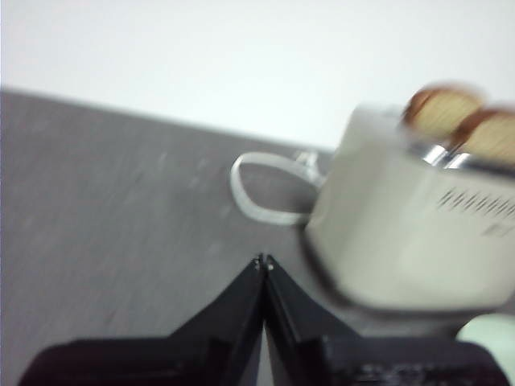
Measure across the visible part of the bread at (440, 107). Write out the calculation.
Actual size: about 7.0 cm
Endpoints: (415, 130), (461, 88)
Size in pixels = sqrt((461 - 415)^2 + (130 - 88)^2) = 62 px
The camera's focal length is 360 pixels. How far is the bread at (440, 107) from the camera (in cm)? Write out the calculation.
Depth = focal length * actual size / size in pixels = 360 * 7.0 / 62 = 40.6 cm
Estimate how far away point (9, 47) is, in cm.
62.9
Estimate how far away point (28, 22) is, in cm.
61.9
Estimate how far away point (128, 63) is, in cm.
68.9
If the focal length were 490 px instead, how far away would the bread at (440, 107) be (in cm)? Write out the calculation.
Depth = focal length * actual size / size in pixels = 490 * 7.0 / 62 = 55.3 cm
